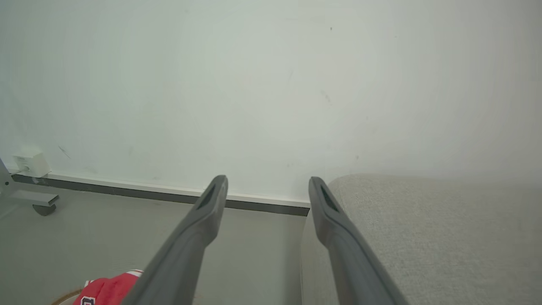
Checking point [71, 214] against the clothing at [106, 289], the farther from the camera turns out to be point [71, 214].
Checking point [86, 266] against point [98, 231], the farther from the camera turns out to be point [98, 231].
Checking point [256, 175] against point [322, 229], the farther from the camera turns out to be point [256, 175].
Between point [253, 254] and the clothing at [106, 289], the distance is 0.371 m.
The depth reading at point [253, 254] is 0.631 m.
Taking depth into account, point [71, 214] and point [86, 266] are 0.267 m apart.
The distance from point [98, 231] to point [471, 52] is 1.185 m.
